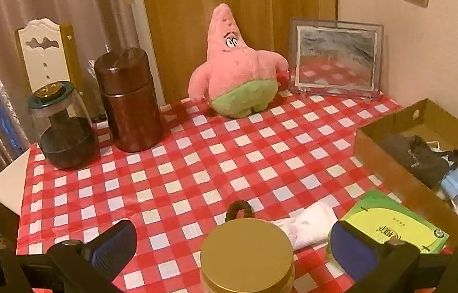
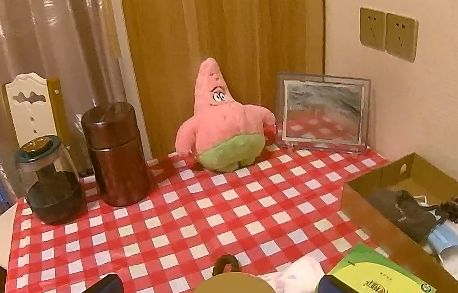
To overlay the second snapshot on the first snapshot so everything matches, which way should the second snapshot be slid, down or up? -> up
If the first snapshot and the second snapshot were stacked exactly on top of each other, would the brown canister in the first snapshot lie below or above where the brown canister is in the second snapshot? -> above
